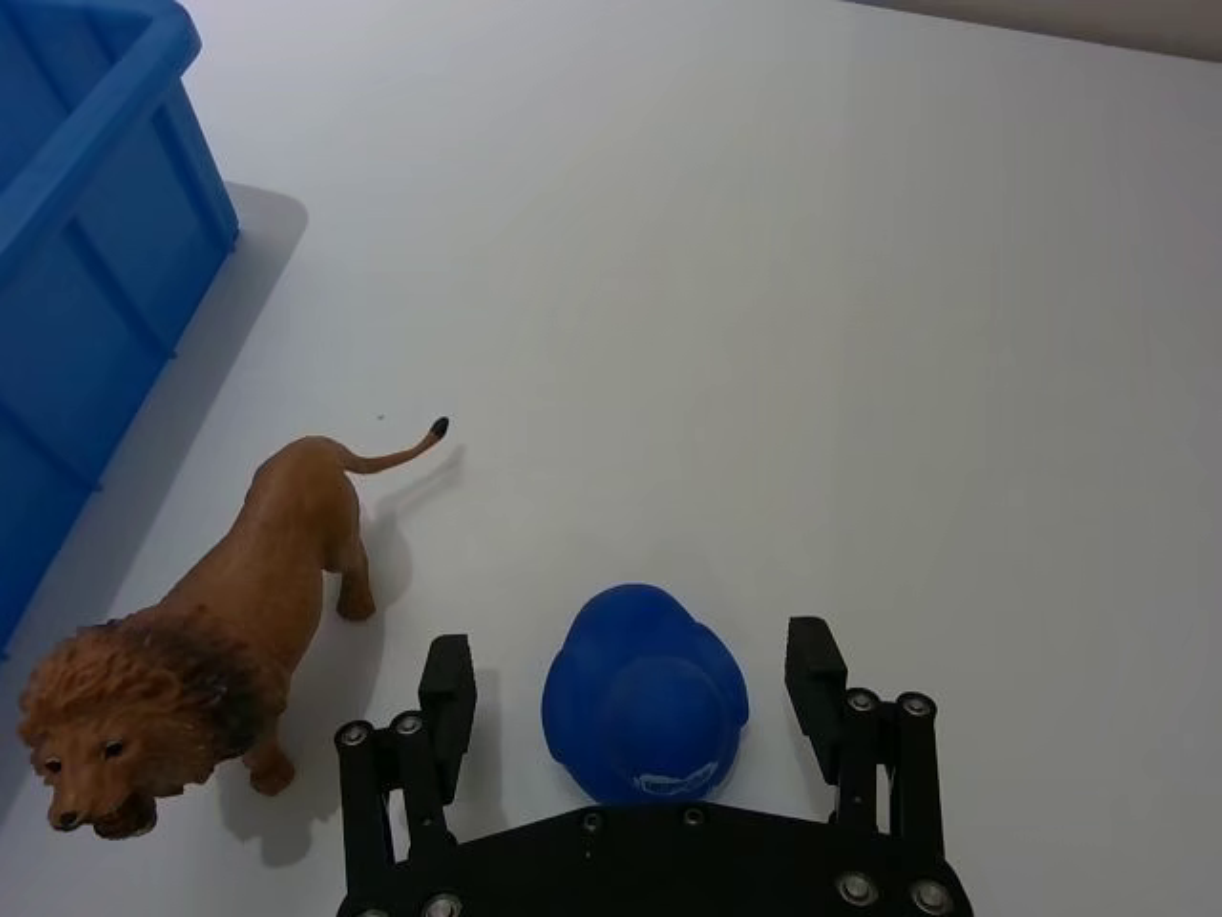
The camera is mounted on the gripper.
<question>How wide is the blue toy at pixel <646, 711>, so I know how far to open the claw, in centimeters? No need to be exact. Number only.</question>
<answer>5</answer>
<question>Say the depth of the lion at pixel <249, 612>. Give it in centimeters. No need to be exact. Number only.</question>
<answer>14</answer>
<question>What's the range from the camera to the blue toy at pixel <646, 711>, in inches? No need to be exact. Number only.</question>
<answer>6</answer>
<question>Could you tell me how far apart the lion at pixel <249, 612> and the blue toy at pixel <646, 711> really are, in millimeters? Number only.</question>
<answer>79</answer>
